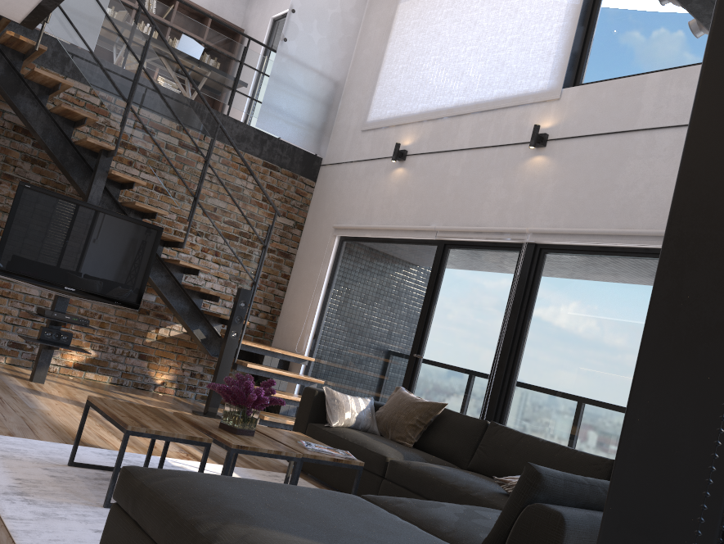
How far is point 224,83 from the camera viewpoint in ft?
25.1

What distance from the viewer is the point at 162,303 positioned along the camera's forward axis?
7.29m

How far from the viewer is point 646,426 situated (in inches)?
24.3

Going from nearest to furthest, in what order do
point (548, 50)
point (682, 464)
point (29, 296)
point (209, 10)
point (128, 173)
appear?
point (682, 464) → point (548, 50) → point (29, 296) → point (128, 173) → point (209, 10)

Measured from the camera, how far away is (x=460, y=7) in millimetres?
7040

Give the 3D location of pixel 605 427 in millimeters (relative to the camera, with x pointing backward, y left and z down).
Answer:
(-4728, -1581, 1006)

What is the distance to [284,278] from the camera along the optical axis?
8.12 meters

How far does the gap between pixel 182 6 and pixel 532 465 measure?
10.1m

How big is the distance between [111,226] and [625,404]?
13.7 ft

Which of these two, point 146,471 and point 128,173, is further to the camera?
point 128,173

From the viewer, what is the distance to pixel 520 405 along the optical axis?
5.30 m

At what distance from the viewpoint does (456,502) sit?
3.81 meters

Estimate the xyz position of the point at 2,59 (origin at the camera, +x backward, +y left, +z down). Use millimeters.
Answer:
(-5883, 2939, -1733)

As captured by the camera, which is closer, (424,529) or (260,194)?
(424,529)

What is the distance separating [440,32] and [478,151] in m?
1.62

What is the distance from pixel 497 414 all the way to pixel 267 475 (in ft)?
5.95

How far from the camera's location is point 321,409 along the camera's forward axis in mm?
5104

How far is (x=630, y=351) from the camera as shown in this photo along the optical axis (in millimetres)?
4742

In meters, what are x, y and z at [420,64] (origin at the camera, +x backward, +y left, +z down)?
(-7.29, -0.59, -2.08)

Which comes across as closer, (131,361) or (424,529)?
(424,529)

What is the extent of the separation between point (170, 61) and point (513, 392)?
4.69m

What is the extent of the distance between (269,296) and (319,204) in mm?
1162

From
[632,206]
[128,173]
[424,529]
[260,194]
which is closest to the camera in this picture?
[424,529]
